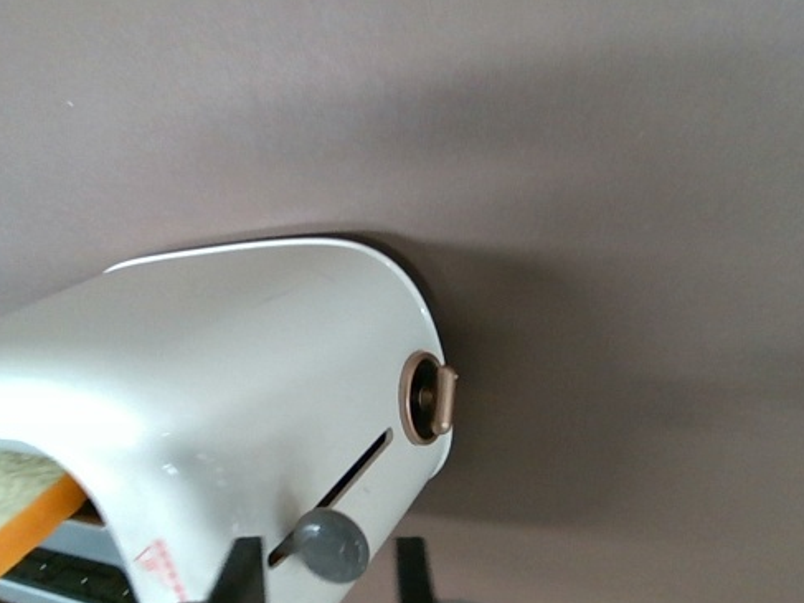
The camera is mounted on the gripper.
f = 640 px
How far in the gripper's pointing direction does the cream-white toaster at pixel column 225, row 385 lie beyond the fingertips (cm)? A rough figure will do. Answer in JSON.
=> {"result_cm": 4}
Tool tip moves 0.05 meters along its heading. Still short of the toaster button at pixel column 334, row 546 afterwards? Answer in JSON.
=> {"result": false}
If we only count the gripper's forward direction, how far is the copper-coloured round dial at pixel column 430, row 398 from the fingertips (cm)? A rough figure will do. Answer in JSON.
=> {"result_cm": 12}
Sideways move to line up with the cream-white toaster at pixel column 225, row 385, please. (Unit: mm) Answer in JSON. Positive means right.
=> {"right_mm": -35}
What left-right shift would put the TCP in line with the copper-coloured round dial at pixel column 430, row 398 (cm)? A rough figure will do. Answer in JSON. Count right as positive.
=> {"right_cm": 3}
